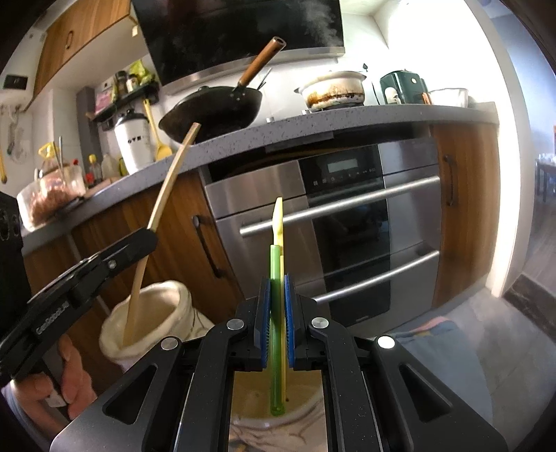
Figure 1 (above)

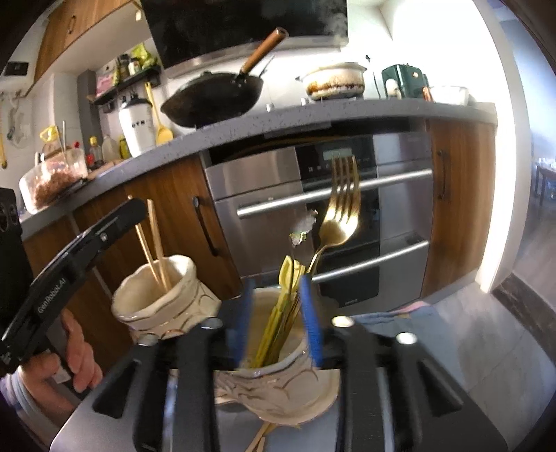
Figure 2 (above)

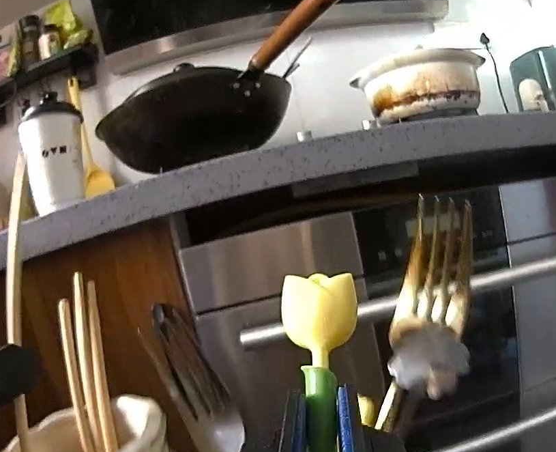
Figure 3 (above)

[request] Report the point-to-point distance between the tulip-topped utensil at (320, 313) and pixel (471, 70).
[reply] approximately 73.1 cm
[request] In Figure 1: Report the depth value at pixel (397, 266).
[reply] approximately 52.6 cm
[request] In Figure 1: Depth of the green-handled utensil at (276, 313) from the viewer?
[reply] approximately 10.8 cm
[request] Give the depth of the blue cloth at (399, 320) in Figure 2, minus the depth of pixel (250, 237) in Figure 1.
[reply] -24.1 cm
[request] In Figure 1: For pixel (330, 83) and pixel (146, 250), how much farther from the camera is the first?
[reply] approximately 43.0 cm
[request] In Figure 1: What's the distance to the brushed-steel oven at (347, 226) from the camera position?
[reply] approximately 47.4 cm
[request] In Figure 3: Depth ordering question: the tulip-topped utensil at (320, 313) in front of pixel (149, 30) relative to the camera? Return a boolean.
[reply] true
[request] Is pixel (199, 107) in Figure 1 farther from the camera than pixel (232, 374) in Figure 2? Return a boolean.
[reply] true
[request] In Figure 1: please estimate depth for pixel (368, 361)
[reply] approximately 6.3 cm
